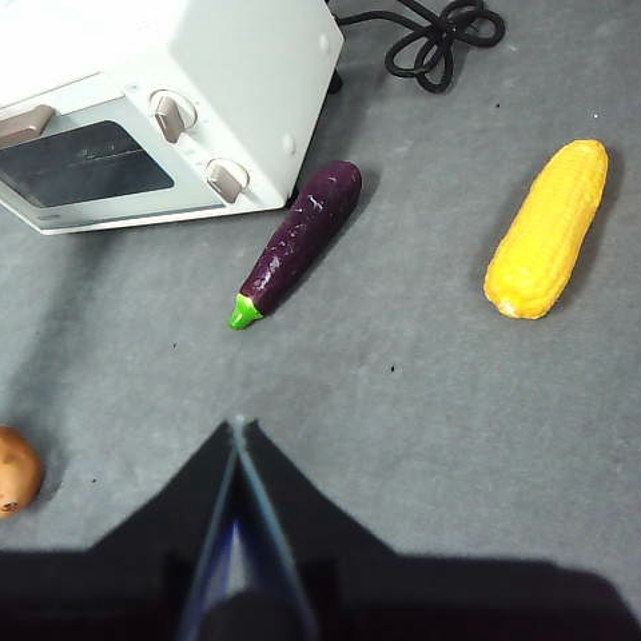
I need the distance between the fingertips and the potato. Answer in centimetres.
Answer:
44.6
